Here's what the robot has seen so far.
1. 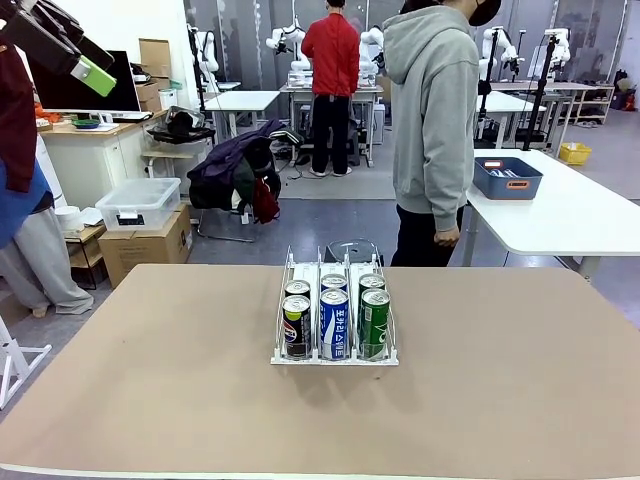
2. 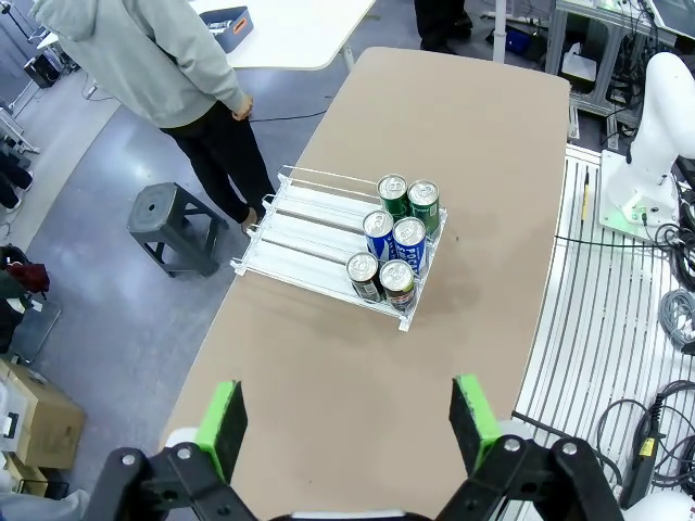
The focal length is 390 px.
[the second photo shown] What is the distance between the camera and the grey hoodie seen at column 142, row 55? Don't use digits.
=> Eighty-three centimetres
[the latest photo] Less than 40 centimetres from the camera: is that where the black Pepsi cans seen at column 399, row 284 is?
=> No
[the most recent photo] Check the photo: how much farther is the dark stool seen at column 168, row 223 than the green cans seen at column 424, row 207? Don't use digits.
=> Ninety-four centimetres
